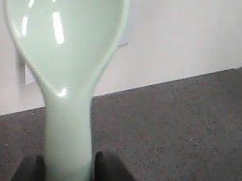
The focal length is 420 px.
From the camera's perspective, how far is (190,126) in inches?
27.38

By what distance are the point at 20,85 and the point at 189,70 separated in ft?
1.031

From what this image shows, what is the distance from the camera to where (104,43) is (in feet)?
0.399

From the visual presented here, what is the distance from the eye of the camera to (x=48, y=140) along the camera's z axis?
0.111m

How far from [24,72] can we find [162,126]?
0.776ft

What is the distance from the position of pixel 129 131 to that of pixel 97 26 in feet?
1.822

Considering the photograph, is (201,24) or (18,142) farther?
(201,24)

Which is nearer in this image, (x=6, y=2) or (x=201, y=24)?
(x=6, y=2)

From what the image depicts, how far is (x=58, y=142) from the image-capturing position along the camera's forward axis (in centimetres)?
11.0

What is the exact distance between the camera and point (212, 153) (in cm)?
65.5

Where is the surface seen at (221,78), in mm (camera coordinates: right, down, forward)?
(183, -22, 800)

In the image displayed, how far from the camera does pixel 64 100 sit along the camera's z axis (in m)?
0.112

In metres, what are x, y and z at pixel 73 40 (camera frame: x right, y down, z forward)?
(-0.013, -0.014, 0.120)

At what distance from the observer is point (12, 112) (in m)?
0.677

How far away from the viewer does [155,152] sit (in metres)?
0.643

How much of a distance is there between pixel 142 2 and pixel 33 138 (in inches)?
10.70
